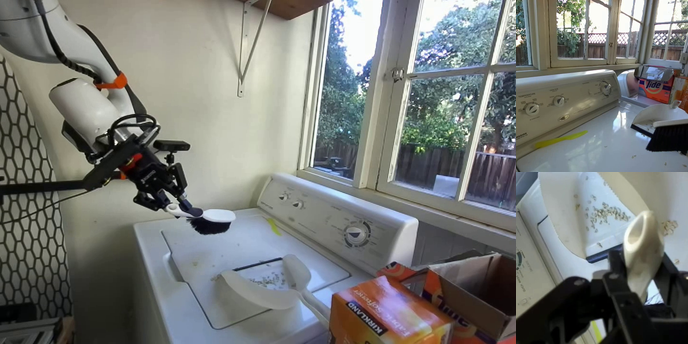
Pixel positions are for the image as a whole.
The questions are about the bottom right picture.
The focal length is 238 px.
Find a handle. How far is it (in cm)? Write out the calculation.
Pixel: (643, 252)
Edges: (624, 258), (663, 254)
Size in pixels = √((663 − 624)² + (258 − 254)²) = 39 px
Actual size ≈ 2.5 cm
Distance from the camera = focal length × actual size / size in pixels = 238 × 2.5 / 39 = 15.3 cm
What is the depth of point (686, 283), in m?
0.120
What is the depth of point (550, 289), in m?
0.659
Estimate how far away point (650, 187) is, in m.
0.372
